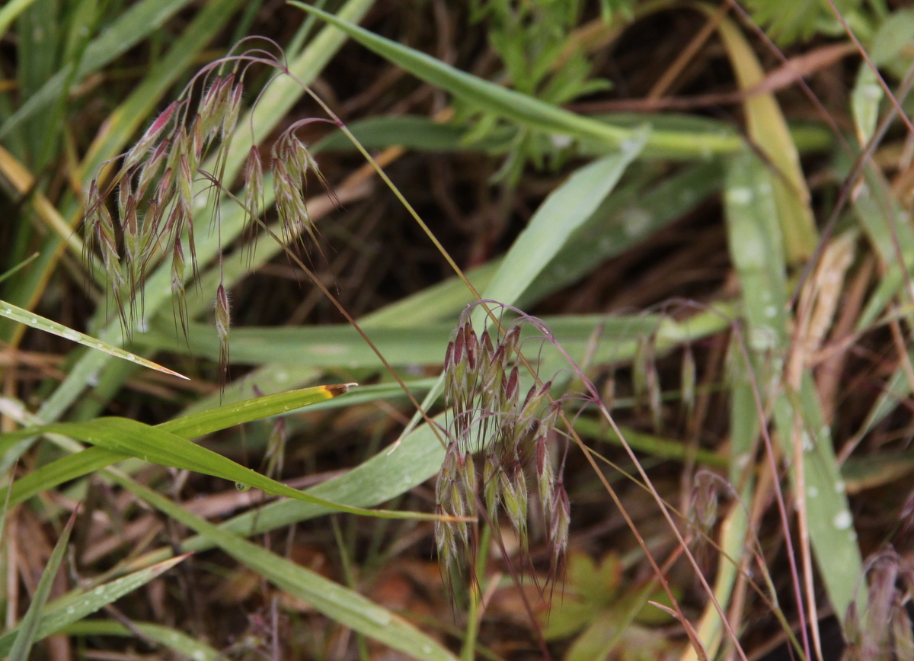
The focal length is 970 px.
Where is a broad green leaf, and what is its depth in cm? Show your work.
Position in the image: (385, 341)
Edges: (141, 341), (656, 326)
Size in pixels = √((656 − 141)² + (341 − 326)²) = 515 px
Real size ≈ 12.7 cm
Depth = focal length × real size / size in pixels = 970 × 12.7 / 515 = 23.9 cm
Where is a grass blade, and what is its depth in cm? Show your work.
Position in the image: (774, 149)
Edges: (730, 20), (809, 255)
Size in pixels = √((809 − 730)² + (255 − 20)²) = 248 px
Real size ≈ 6.9 cm
Depth = focal length × real size / size in pixels = 970 × 6.9 / 248 = 27.0 cm
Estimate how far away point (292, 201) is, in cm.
17.0
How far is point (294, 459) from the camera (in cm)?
27.4
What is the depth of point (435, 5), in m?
0.286
